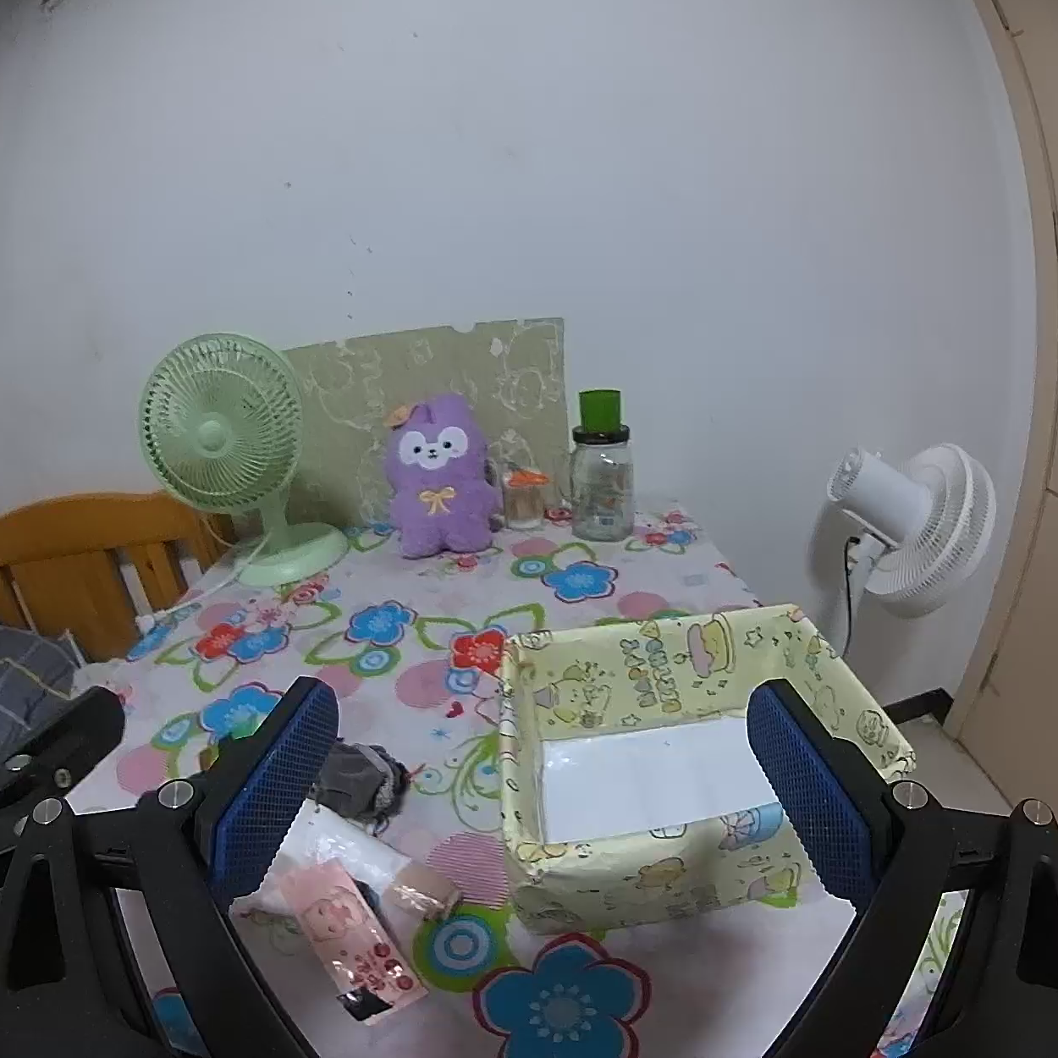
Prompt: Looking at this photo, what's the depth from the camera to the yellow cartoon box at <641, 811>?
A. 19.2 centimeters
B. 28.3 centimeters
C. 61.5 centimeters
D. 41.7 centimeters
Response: B

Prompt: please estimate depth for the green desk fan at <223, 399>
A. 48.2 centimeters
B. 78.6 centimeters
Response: A

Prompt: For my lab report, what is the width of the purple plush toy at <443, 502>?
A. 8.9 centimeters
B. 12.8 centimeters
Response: B

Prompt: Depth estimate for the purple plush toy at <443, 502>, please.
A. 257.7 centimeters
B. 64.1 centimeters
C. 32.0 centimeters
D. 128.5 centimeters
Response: B

